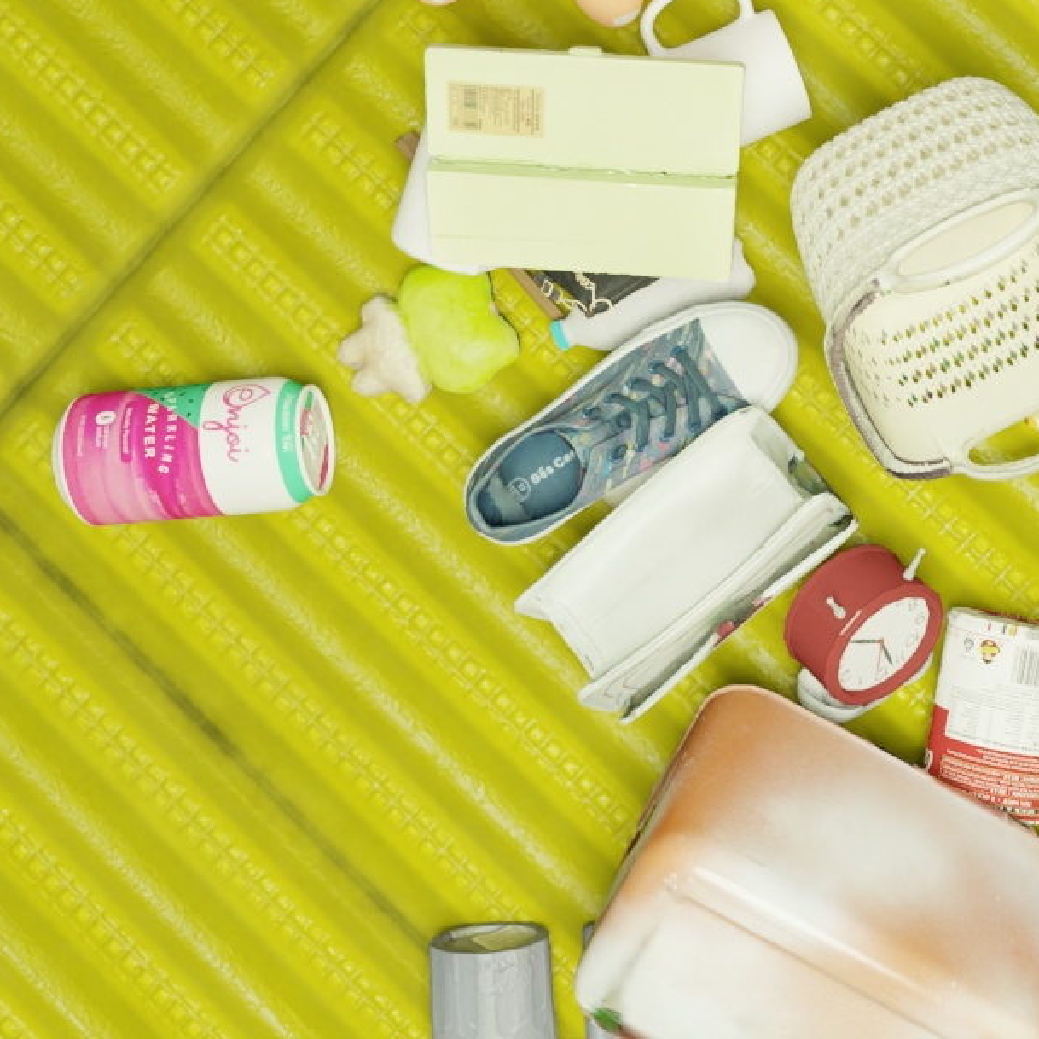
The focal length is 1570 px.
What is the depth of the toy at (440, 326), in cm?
104.1
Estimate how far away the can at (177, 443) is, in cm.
103.1
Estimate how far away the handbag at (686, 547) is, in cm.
97.1
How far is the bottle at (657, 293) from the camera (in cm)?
102.5
